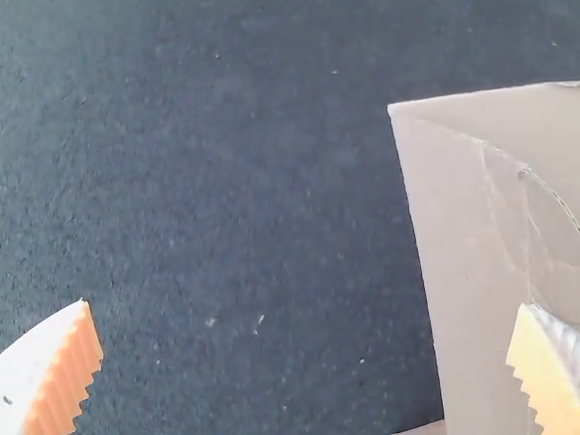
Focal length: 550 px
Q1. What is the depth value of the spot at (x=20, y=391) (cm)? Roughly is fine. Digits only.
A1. 9

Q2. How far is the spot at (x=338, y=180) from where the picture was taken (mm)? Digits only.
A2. 302

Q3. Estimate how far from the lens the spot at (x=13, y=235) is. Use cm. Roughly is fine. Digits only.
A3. 29

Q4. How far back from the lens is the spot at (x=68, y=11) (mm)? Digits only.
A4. 342

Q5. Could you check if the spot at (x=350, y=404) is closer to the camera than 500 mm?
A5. Yes

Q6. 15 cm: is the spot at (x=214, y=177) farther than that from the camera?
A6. Yes

